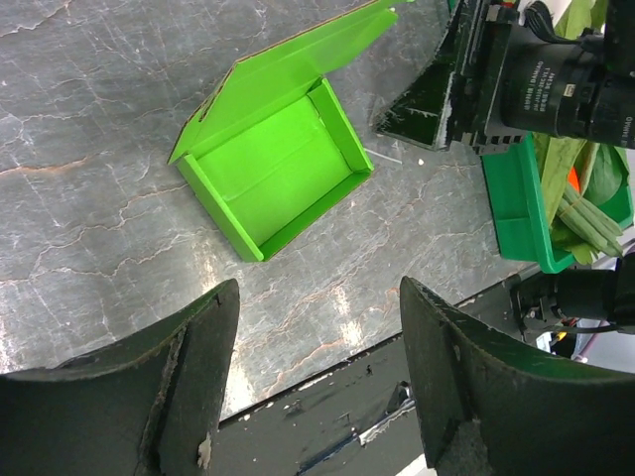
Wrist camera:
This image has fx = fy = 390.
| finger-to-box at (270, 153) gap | 168 mm |
